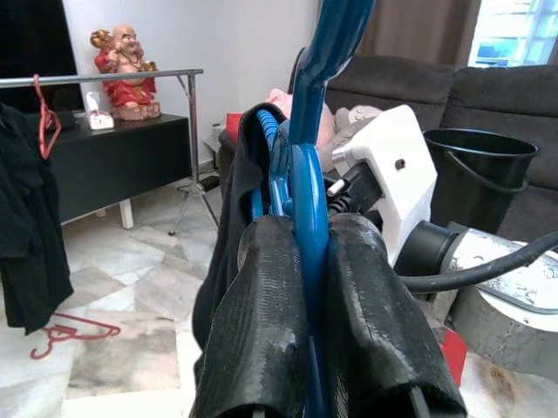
[request] what is distance of the spot at pixel x=391, y=171 to the camera
Report lengths in metres. Round it. Format: JSON
[reply] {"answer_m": 0.17}
[request] what is distance of the spot at pixel x=14, y=155 to the camera
Report lengths in metres. Round it. Format: JSON
[reply] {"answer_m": 0.85}
[request] what is distance of the spot at pixel x=517, y=385 to the camera
Report lengths in metres. Round it. Format: JSON
[reply] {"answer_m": 1.05}
[request] what is distance of the spot at pixel x=293, y=273 to the camera
Report lengths in metres. Round it. Format: JSON
[reply] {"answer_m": 0.07}
[request] what is distance of the spot at pixel x=464, y=309 to the camera
Report lengths in metres. Round it. Format: JSON
[reply] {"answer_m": 0.21}
